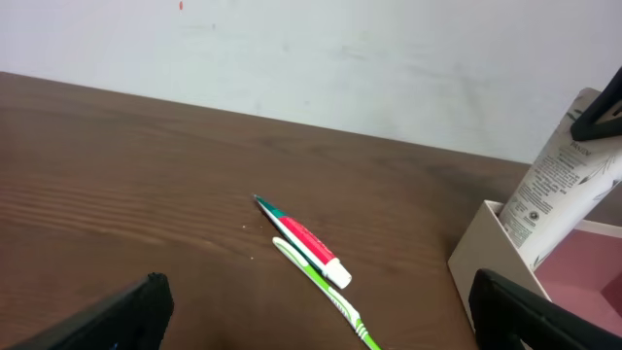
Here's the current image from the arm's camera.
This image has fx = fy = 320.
**Would a move to the left bring the gripper in line with the green toothbrush?
A) No
B) Yes**
A)

**How far does the hand need to go straight ahead to be even with the green toothbrush?
A) 6.2cm
B) 12.2cm**
B)

